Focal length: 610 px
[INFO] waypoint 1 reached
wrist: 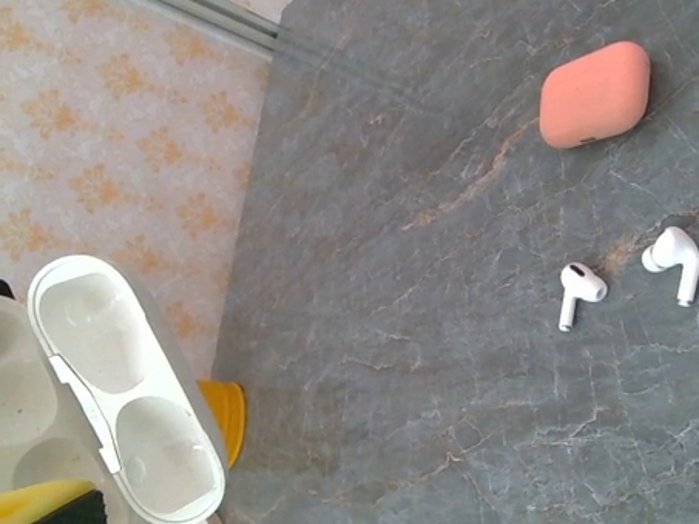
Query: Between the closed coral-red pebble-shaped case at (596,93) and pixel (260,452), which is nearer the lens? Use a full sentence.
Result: Measured from the camera, the closer of pixel (260,452) and the closed coral-red pebble-shaped case at (596,93) is the closed coral-red pebble-shaped case at (596,93).
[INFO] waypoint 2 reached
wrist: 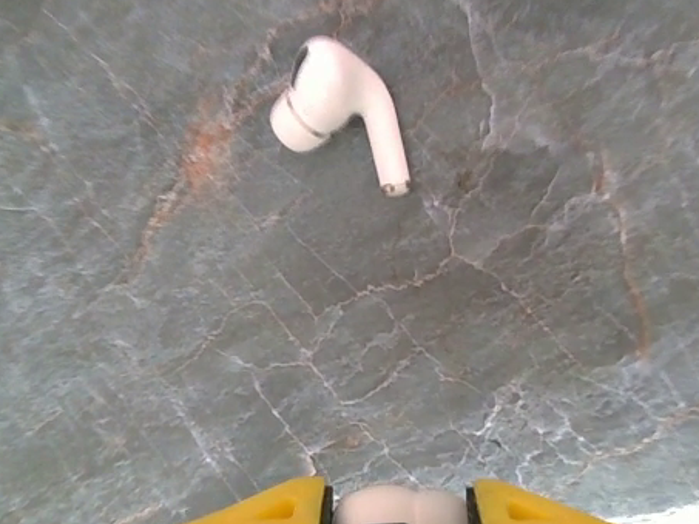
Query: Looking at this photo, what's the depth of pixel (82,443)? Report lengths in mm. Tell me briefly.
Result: The distance between the lens and pixel (82,443) is 155 mm.
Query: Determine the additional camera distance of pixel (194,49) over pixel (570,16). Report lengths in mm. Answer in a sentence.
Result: The distance from the camera to pixel (194,49) minus the distance to pixel (570,16) comes out to 22 mm.
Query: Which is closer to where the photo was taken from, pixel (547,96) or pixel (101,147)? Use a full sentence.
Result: Between pixel (547,96) and pixel (101,147), the lens is nearest to pixel (547,96).
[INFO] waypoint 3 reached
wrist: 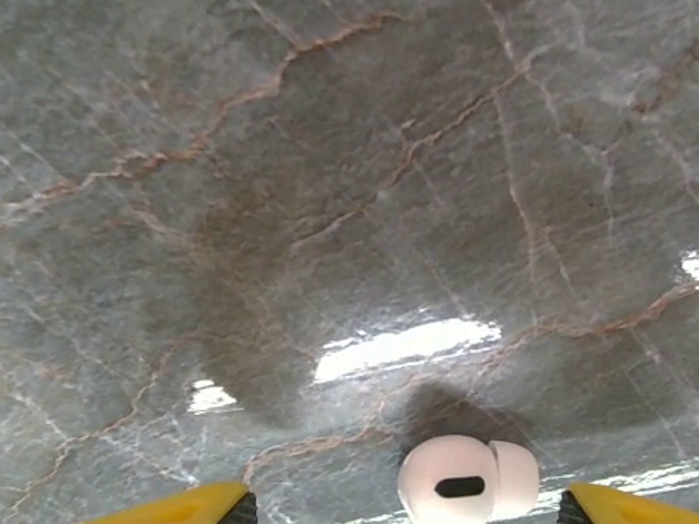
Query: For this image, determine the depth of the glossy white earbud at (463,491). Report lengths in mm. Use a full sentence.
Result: The distance between the camera and the glossy white earbud at (463,491) comes out to 90 mm.
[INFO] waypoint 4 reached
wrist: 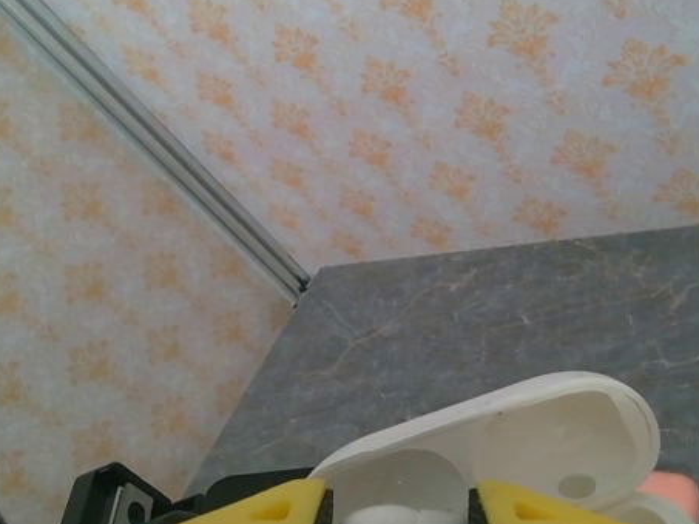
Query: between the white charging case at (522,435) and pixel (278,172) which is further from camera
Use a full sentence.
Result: Comparing pixel (278,172) and the white charging case at (522,435), the more distant object is pixel (278,172).
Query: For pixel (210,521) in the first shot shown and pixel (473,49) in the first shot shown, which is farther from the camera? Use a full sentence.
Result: Comparing pixel (473,49) in the first shot shown and pixel (210,521) in the first shot shown, the more distant object is pixel (210,521) in the first shot shown.
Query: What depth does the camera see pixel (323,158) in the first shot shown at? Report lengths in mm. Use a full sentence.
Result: Along the camera's viewing axis, pixel (323,158) in the first shot shown is 583 mm out.
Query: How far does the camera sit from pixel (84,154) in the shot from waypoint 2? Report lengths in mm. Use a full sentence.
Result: Relative to the camera, pixel (84,154) in the shot from waypoint 2 sits at a depth of 146 mm.
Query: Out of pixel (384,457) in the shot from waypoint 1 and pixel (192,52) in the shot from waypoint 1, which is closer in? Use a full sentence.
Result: Of pixel (384,457) in the shot from waypoint 1 and pixel (192,52) in the shot from waypoint 1, nearest the camera position is pixel (384,457) in the shot from waypoint 1.
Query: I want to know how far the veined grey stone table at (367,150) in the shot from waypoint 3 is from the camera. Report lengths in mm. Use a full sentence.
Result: Along the camera's viewing axis, the veined grey stone table at (367,150) in the shot from waypoint 3 is 81 mm out.
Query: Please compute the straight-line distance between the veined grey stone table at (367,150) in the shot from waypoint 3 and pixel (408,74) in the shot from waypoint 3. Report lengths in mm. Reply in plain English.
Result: Straight-line distance, the veined grey stone table at (367,150) in the shot from waypoint 3 to pixel (408,74) in the shot from waypoint 3: 11 mm.
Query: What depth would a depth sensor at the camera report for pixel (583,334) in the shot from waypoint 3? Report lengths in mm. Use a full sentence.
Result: Pixel (583,334) in the shot from waypoint 3 appears at a camera distance of 90 mm.
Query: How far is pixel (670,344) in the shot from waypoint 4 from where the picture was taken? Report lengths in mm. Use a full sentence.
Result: The z-distance from the camera to pixel (670,344) in the shot from waypoint 4 is 443 mm.
